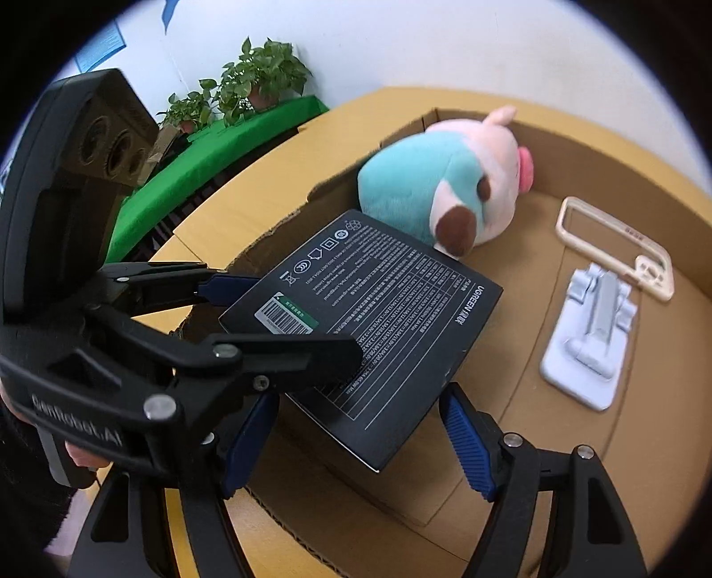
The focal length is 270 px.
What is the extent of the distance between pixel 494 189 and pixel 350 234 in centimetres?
10.5

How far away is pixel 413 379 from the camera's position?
0.347 ft

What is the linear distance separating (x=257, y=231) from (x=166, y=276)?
9.16 inches

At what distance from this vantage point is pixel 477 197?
155 millimetres

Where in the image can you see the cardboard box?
(623,147)

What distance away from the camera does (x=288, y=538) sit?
13.2 centimetres

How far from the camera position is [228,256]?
31.2cm

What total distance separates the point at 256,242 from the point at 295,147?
0.413m

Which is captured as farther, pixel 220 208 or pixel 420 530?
pixel 220 208

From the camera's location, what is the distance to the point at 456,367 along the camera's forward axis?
10.8 centimetres

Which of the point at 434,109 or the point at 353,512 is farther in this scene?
the point at 434,109

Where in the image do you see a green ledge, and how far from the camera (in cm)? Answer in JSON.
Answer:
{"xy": [253, 135], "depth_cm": 80.1}

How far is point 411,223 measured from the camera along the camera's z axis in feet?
0.513

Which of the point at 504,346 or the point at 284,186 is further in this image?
the point at 284,186

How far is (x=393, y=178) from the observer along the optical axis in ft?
0.514

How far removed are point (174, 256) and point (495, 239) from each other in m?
0.444

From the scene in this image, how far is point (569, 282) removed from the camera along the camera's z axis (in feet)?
0.575

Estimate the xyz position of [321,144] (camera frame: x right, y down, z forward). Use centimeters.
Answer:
(-6.9, -31.1, 45.0)

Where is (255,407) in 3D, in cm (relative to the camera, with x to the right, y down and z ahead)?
(-3.6, 3.5, 8.7)
